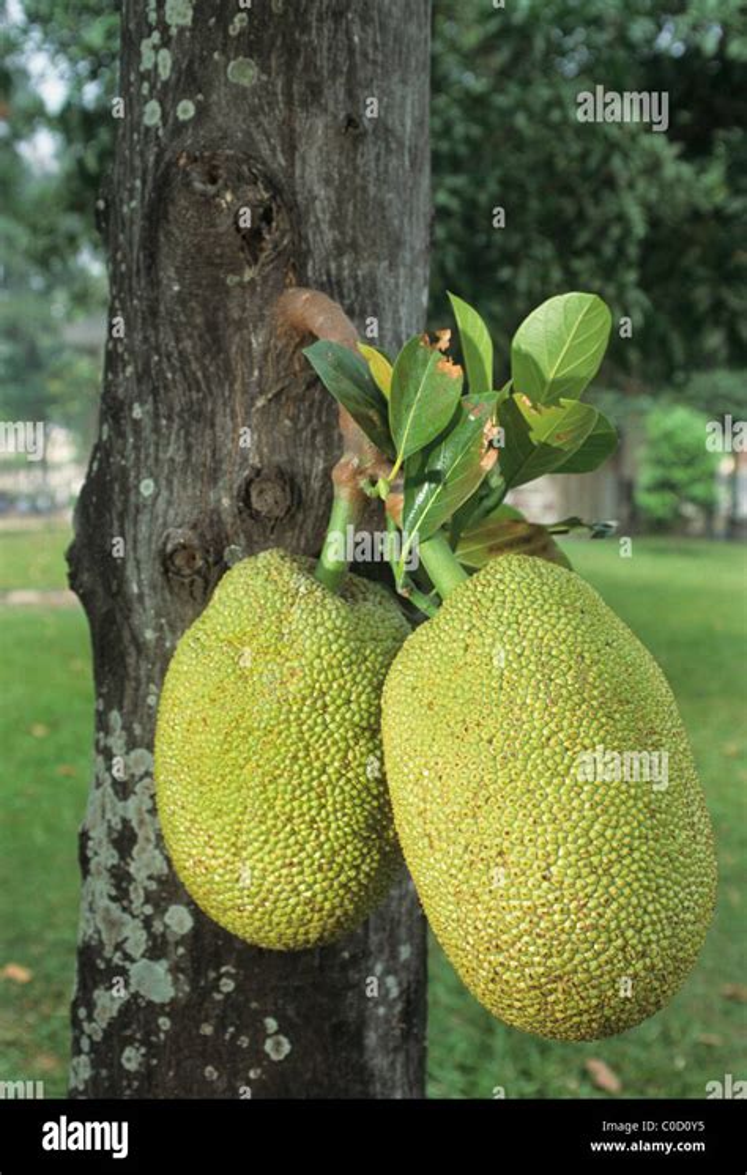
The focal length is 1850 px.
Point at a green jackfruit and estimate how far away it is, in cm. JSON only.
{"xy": [535, 810], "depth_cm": 120.8}
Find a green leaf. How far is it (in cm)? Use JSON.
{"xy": [448, 470], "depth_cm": 133.2}
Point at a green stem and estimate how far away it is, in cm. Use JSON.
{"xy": [339, 537], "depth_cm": 137.7}
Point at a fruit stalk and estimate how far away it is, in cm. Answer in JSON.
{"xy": [353, 440], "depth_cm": 139.7}
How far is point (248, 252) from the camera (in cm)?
148.2
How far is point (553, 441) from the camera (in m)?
1.39
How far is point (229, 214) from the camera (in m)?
1.47
